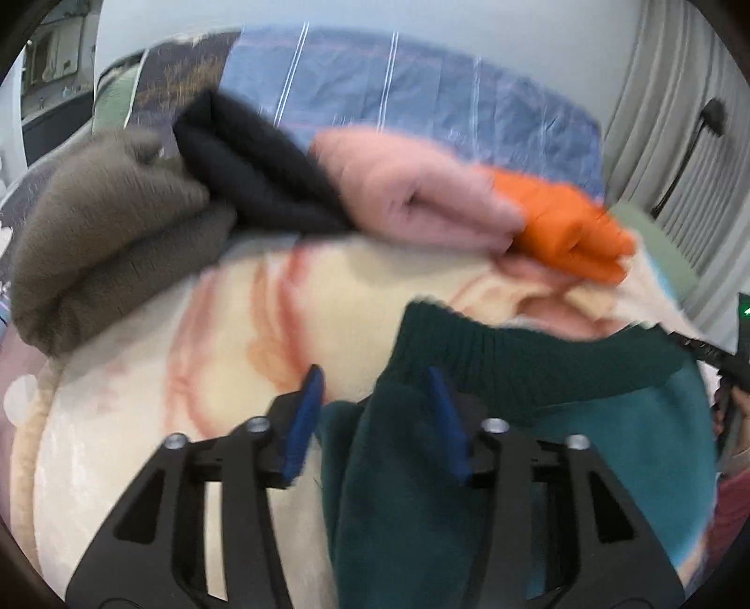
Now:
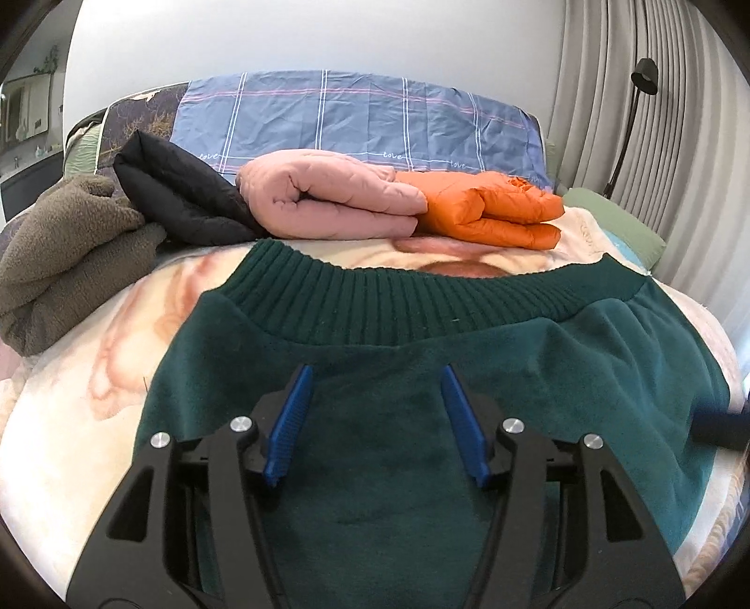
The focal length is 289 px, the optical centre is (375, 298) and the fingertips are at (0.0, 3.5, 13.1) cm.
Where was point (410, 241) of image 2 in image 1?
[507, 262]
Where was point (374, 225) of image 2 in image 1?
[475, 239]
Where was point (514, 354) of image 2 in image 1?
[606, 427]
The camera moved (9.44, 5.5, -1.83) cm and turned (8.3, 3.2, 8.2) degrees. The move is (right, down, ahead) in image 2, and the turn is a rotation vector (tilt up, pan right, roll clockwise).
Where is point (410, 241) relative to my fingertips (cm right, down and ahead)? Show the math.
Same point in image 1: (507, 262)
Lens distortion: too large to triangulate
Depth ≈ 36.2 cm
Right of the camera ≈ 4.5 cm
Down from the camera ≈ -7.4 cm
From the fingertips = (right, down, depth) - fingertips = (4.5, -7.4, 36.2) - (0.0, 3.5, 13.1) = (4.5, -10.9, 23.1) cm
Between the fingers? no
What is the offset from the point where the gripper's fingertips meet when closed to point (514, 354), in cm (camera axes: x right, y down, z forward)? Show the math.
Same point in image 1: (606, 427)
Lens distortion: too large to triangulate
Depth ≈ 15.3 cm
Right of the camera ≈ 8.2 cm
Down from the camera ≈ 3.3 cm
From the fingertips = (right, down, depth) - fingertips = (8.2, 3.3, 15.3) - (0.0, 3.5, 13.1) = (8.2, -0.2, 2.2) cm
Between the fingers? no
